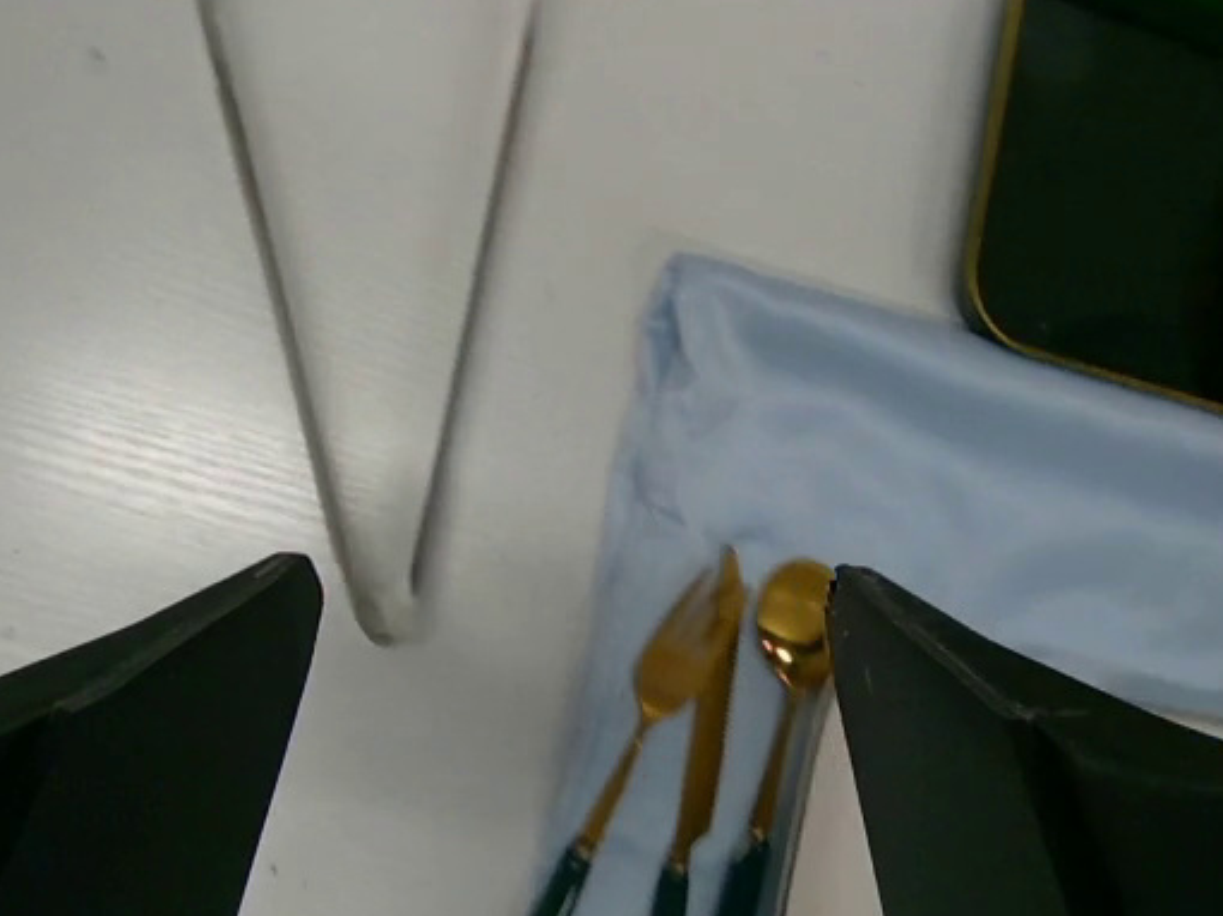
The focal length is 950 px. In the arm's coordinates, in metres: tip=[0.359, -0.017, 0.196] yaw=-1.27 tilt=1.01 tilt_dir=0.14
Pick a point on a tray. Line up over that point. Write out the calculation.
Tray: pixel (1161, 85)
Where the gripper would land: (458, 577)
Offset right in the picture ≈ 0.296 m
Offset up in the picture ≈ 0.215 m
Picture right, in the arm's axes = (cos(yaw), sin(yaw)) = (cos(-1.27), sin(-1.27)) = (0.296, -0.955)
Picture up, in the arm's axes = (-sin(yaw), cos(yaw)) = (0.955, 0.296)
Move = offset right × picture right + offset up × picture up = 0.296 × (0.296, -0.955) + 0.215 × (0.955, 0.296) = (0.293, -0.219) m
Goal = tip + move = (0.359, -0.017) + (0.293, -0.219) = (0.652, -0.236) m
Length of the move = √(0.293² + (-0.219)²) = 0.366 m
Lined up before moving (within 0.02 m)? 0.366 ≥ 0.02, so no
